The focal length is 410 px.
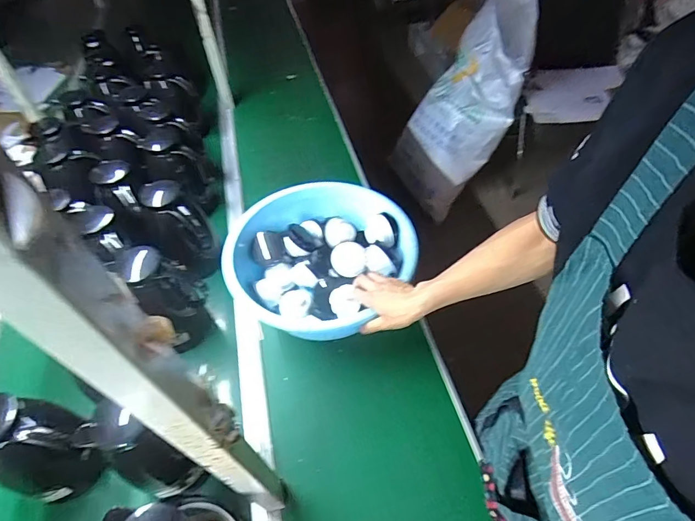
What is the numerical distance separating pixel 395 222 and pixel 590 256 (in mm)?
570

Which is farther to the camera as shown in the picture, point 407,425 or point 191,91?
point 191,91

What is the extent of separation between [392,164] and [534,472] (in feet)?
6.133

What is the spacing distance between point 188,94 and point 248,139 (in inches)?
8.45

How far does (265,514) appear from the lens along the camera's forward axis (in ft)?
2.095

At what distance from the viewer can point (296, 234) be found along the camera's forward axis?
0.866 meters

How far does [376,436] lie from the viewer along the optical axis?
71.2cm

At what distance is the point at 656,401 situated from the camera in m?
0.210

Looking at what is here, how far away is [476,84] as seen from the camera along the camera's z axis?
1.834 m

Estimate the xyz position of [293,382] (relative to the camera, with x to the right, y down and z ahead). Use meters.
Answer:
(-0.102, 0.229, 0.772)

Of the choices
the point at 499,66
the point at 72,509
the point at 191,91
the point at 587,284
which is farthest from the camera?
the point at 499,66

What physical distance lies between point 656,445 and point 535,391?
0.681 ft

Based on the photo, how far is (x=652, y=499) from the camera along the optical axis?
0.699ft

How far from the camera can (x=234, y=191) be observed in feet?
3.605

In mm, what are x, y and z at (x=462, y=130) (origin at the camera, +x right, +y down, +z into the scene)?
(534, -602, 1907)

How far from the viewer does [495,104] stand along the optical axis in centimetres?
182.2

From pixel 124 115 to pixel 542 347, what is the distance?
3.602 ft

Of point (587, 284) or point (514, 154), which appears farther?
point (514, 154)

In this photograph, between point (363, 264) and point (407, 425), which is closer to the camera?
point (407, 425)

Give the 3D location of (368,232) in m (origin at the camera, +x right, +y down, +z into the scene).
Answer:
(0.045, -0.060, 0.870)

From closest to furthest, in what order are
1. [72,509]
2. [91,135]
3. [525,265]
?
[525,265] → [72,509] → [91,135]

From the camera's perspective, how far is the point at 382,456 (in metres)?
0.693

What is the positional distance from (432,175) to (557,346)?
1874mm
